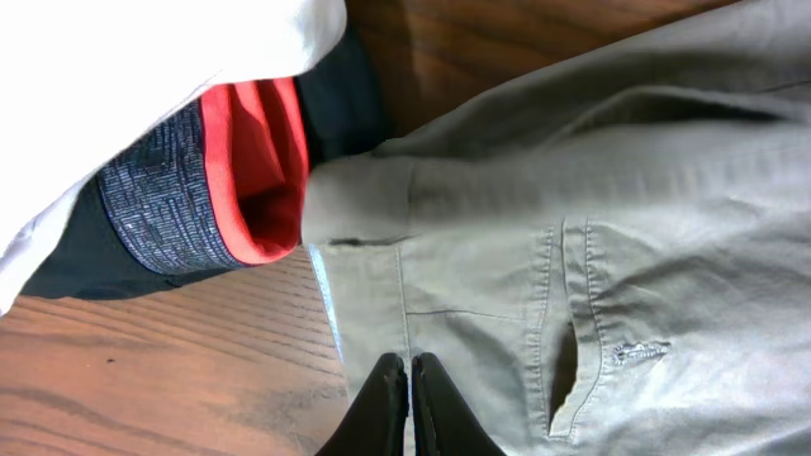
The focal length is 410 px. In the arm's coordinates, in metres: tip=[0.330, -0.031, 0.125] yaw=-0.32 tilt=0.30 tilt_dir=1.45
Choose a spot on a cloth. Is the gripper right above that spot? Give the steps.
Cloth: pixel (564, 238)
Where the gripper would land: (422, 251)
Error right in the image ≈ 0.076 m
Error up in the image ≈ 0.008 m
Image right, in the arm's axes = (cos(yaw), sin(yaw)) = (cos(-0.32), sin(-0.32)) = (0.949, -0.315)
Image up, in the arm's axes = (-sin(yaw), cos(yaw)) = (0.315, 0.949)
Move = error right × image right + error up × image up = 0.076 × (0.949, -0.315) + 0.008 × (0.315, 0.949) = (0.075, -0.016) m
Target = tip + move = (0.330, -0.031) + (0.075, -0.016) = (0.405, -0.047) m
Distance to move = √(0.075² + (-0.016)²) = 0.077 m
Lined up (within 0.02 m)? 0.077 ≥ 0.02, so no
